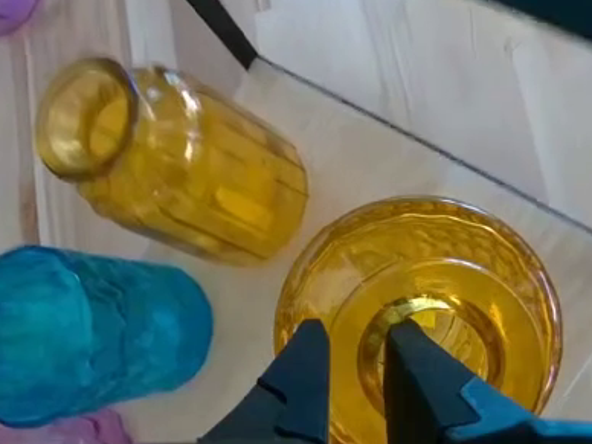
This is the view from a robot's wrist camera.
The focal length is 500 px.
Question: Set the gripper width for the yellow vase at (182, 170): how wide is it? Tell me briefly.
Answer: About 53 millimeters.

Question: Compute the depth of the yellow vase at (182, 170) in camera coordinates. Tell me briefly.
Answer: About 153 millimeters from the camera.

